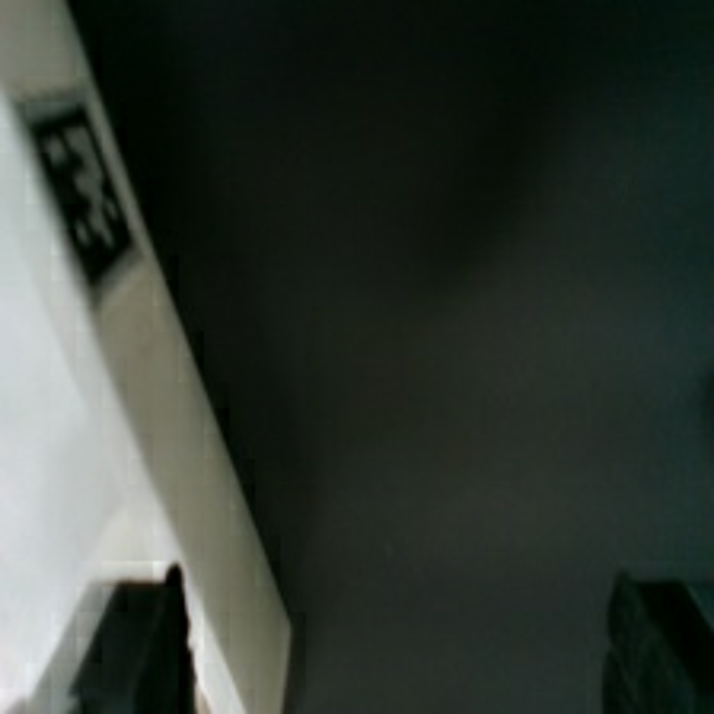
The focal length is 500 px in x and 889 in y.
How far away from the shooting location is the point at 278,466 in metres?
0.132

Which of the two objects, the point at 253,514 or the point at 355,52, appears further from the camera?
the point at 253,514

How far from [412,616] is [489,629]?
2.2cm

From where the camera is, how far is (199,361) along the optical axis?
0.126m

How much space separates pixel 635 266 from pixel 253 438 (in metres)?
0.099

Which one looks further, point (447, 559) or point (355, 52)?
point (447, 559)

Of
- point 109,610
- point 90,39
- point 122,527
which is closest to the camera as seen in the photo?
point 109,610

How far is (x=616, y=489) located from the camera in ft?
0.448

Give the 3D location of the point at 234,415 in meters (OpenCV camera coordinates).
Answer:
(-0.033, 0.009, 0.129)

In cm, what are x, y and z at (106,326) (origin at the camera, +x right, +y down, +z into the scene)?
(-5.1, -0.3, 10.2)

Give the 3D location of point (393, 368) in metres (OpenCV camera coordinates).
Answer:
(0.008, 0.002, 0.128)

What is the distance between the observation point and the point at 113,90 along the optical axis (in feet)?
0.370

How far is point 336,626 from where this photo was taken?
0.143 meters

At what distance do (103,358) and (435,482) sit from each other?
0.266ft

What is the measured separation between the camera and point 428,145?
0.385ft

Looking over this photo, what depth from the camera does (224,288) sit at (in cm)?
12.3

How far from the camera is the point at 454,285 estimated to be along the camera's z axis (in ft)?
0.407

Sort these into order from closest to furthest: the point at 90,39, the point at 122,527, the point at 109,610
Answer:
1. the point at 109,610
2. the point at 90,39
3. the point at 122,527

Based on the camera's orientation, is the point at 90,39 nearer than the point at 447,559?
Yes

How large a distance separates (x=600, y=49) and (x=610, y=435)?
55 millimetres

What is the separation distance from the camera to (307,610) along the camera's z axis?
5.58 inches

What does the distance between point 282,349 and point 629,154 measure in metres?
0.087
